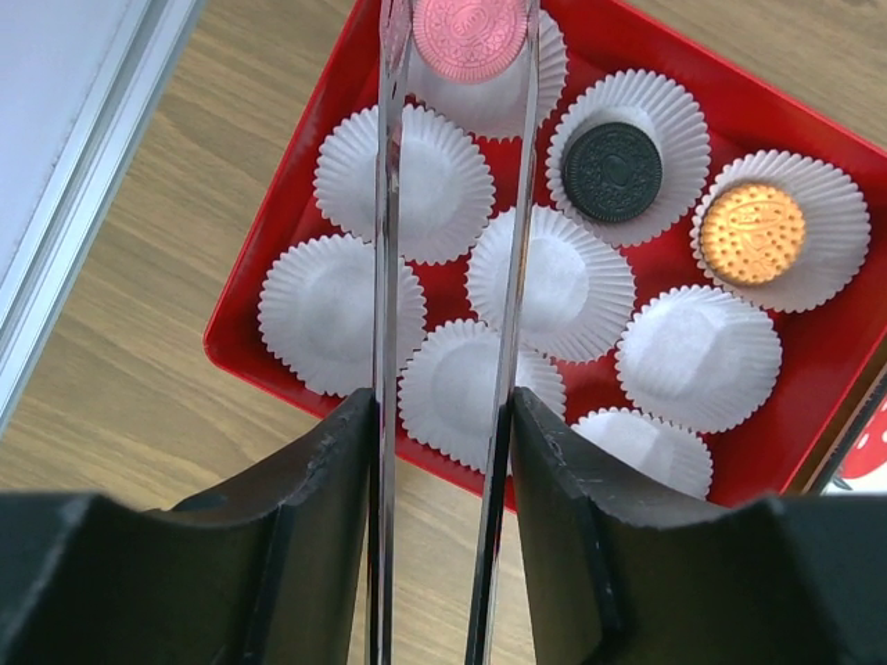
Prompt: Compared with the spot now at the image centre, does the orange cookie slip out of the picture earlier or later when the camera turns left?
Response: earlier

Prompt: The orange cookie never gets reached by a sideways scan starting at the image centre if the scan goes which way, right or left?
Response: left

